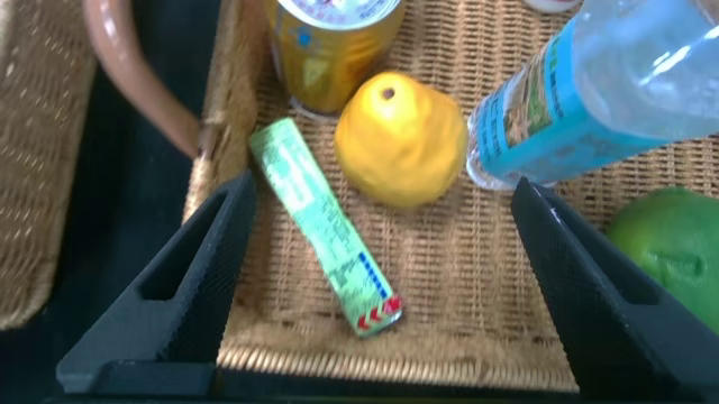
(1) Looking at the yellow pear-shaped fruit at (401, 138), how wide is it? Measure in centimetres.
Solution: 6cm
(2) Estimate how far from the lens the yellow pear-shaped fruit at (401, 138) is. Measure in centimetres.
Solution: 17cm
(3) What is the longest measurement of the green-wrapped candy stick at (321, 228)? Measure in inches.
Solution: 5in
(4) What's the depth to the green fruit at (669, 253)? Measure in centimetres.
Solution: 18cm
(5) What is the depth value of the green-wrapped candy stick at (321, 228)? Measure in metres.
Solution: 0.20m
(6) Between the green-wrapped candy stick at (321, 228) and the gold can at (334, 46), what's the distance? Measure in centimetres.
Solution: 9cm
